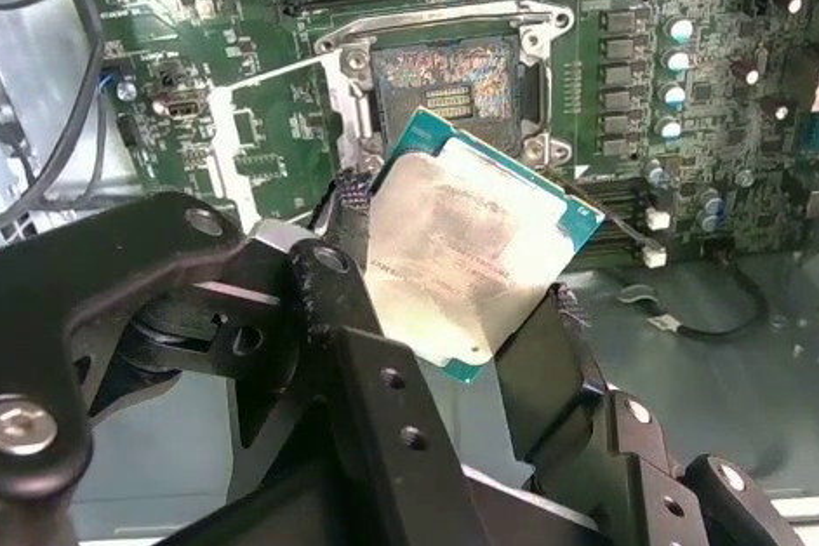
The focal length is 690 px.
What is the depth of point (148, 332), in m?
0.10
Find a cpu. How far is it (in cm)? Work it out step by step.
Position in the image: (475, 251)
Edges: (371, 198), (540, 302)
Apparent size = sqrt((540 - 371)^2 + (302 - 198)^2) = 198 px
Actual size ≈ 4.2 cm
Depth = focal length * actual size / apparent size = 690 * 4.2 / 198 = 14.6 cm
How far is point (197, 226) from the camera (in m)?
0.10
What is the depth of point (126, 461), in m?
0.27
